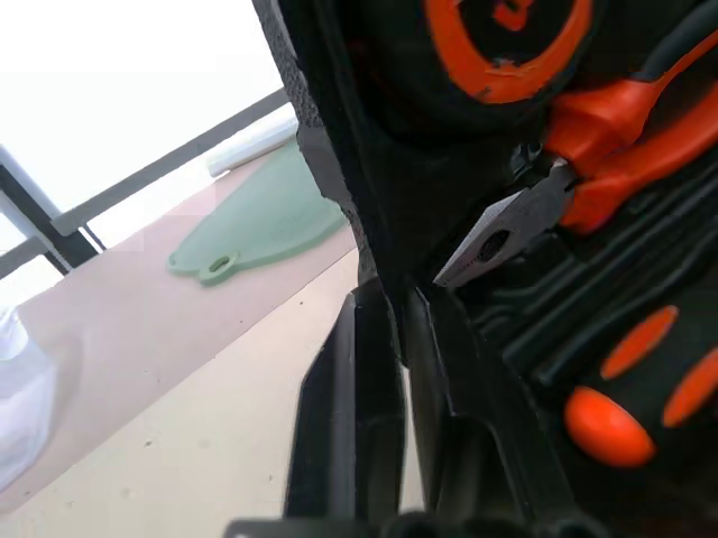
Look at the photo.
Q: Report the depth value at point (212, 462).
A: around 19.2 centimeters
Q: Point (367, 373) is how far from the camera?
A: around 6.8 centimeters
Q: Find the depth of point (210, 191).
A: around 55.5 centimeters
